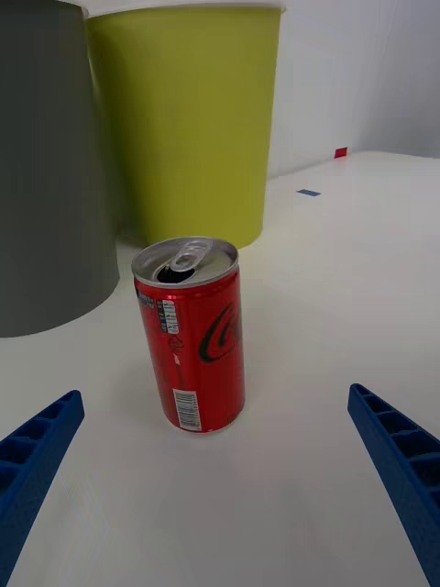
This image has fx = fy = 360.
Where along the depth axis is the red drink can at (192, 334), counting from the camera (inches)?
6.7 in
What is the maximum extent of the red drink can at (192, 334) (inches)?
4.3 in
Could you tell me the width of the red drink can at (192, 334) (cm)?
4.9 cm
